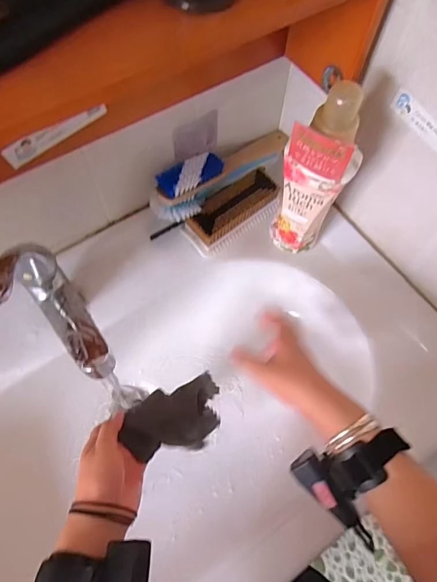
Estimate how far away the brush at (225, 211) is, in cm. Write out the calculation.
Edge pixels: (190, 240), (273, 179)
True size across the view ≈ 14.9 cm
Size in pixels = √((273 - 190)² + (240 - 179)²) = 103 px
Focal length ≈ 420 px
Distance = focal length · true size / size in pixels = 420 · 14.9 / 103 = 60.8 cm
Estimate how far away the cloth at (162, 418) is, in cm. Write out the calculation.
Edge pixels: (120, 429), (218, 394)
True size across the view ≈ 12.6 cm
Size in pixels = √((218 - 120)² + (429 - 394)²) = 104 px
Distance = focal length · true size / size in pixels = 420 · 12.6 / 104 = 50.9 cm
